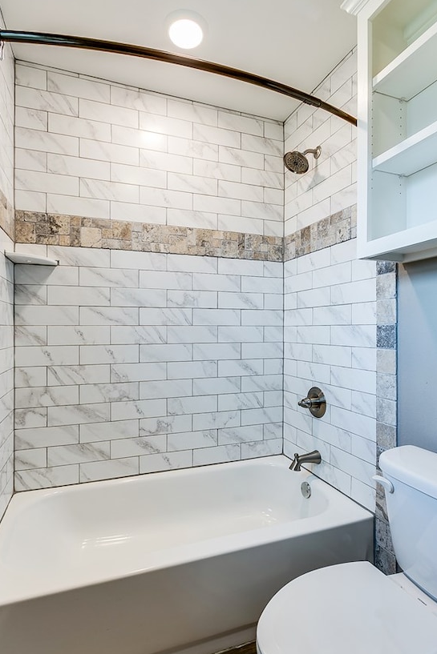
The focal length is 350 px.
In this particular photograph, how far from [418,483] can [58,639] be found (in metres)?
1.30

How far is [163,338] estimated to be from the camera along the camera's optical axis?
6.79ft

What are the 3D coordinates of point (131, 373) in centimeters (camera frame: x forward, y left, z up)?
(200, 50, -27)

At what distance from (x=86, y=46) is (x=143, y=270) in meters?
1.03

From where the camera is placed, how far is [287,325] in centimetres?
232

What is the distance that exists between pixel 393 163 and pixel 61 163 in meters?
1.62

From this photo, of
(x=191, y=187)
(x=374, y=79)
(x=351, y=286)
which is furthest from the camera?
(x=191, y=187)

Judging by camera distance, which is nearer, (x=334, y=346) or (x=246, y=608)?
(x=246, y=608)

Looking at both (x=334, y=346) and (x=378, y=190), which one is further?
(x=334, y=346)

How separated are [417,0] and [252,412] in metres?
2.07

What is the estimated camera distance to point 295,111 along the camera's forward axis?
2.21 m

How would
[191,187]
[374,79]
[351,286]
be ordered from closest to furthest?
1. [374,79]
2. [351,286]
3. [191,187]

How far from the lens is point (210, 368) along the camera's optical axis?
2.17 meters

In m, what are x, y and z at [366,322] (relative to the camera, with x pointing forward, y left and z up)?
(1.67, -0.70, 0.02)

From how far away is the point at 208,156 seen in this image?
2158 millimetres

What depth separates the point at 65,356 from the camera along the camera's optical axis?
6.19 ft

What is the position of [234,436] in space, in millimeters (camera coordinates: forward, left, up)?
(2230, -101, -697)

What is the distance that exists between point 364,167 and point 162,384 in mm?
1491

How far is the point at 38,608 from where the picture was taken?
45.2 inches

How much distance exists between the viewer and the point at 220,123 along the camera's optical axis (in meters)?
2.18

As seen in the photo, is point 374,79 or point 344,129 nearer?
point 374,79

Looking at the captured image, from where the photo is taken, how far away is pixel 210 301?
2.17 metres

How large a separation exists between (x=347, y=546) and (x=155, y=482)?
1.04 metres
